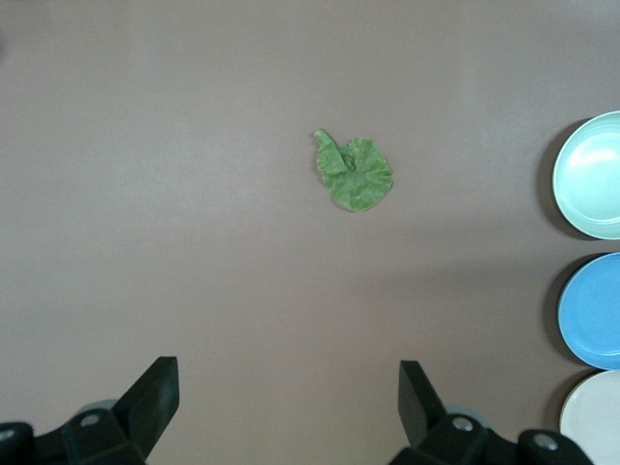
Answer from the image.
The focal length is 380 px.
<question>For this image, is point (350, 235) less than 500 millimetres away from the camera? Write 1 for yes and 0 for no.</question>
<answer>0</answer>
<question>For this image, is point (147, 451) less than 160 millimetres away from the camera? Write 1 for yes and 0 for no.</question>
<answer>1</answer>
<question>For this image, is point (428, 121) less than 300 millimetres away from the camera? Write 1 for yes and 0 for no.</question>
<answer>0</answer>
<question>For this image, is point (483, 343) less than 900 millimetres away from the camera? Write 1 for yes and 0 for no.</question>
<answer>1</answer>
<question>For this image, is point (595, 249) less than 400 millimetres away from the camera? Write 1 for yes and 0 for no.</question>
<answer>0</answer>
